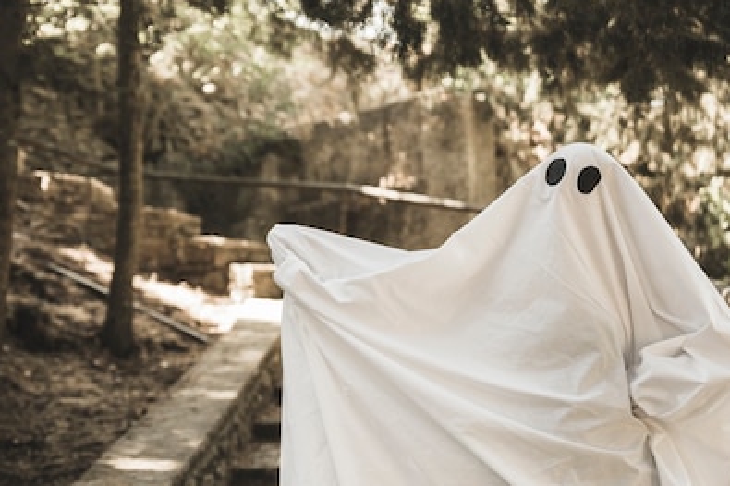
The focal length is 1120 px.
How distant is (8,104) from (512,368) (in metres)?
4.40

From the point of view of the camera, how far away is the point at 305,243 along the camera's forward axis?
433 centimetres

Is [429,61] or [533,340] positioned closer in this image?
[533,340]

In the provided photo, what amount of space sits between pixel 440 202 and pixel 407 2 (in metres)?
6.48

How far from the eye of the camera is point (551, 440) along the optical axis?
330 cm

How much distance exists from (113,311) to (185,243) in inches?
142

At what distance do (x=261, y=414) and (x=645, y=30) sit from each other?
3.30 metres

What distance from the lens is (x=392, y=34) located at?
6.59 m

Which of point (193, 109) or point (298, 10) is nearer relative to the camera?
point (298, 10)

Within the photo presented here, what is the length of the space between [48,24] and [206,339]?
4190 millimetres

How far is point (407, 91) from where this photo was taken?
1652cm

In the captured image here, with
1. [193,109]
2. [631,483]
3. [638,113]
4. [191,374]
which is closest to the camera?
[631,483]

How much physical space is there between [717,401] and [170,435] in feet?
10.8

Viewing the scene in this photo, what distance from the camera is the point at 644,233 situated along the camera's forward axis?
3338 millimetres

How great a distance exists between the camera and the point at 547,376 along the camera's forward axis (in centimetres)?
338

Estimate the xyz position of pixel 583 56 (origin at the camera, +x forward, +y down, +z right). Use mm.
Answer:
(6801, -1117, 1304)

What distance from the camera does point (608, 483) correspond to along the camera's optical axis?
3.26 meters

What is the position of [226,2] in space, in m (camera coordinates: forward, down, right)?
(6.81, -1.46, -0.84)

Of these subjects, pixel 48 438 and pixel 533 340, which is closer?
pixel 533 340

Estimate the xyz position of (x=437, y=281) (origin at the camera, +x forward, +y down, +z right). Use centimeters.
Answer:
(378, 13, 24)

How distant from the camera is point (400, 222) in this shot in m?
13.2

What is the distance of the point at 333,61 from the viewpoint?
7445 millimetres

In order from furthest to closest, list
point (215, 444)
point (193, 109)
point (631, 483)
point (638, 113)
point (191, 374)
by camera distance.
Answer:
point (193, 109)
point (638, 113)
point (191, 374)
point (215, 444)
point (631, 483)
